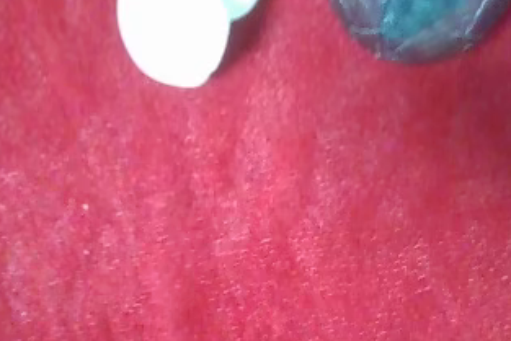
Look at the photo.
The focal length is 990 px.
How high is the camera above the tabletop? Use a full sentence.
The lens's height over the tabletop is 34.0 centimeters.

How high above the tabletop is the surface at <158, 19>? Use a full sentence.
Relative to the tabletop, the height of the surface at <158, 19> is 2.9 centimeters.

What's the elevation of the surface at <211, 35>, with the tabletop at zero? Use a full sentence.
The surface at <211, 35> is 3.4 centimeters above the tabletop.

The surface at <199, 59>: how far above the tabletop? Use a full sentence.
Relative to the tabletop, the height of the surface at <199, 59> is 3.0 centimeters.

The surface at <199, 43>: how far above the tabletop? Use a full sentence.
Measured up from the tabletop, the surface at <199, 43> is at 3.2 centimeters.

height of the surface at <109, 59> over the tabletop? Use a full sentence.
Relative to the tabletop, the height of the surface at <109, 59> is 0.0 centimeters.

